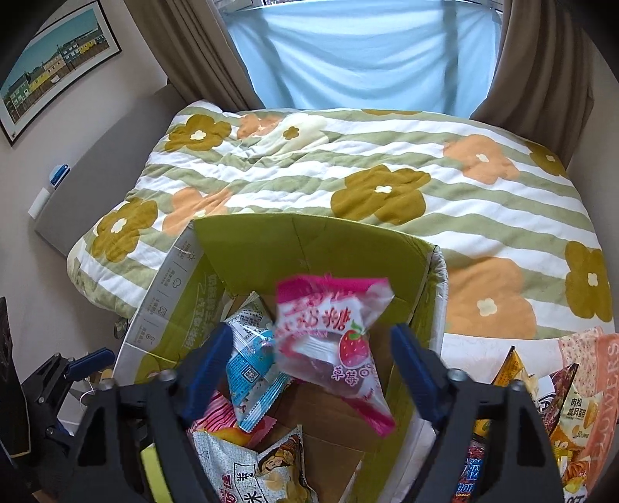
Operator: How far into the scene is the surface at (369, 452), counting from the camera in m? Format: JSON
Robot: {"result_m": 0.176}
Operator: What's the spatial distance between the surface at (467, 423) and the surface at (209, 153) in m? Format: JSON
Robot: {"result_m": 1.019}
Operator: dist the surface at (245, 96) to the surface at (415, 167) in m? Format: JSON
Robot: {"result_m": 1.031}
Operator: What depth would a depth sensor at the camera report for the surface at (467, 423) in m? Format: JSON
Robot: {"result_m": 0.047}
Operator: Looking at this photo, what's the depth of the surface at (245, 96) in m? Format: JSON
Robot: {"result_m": 1.053}
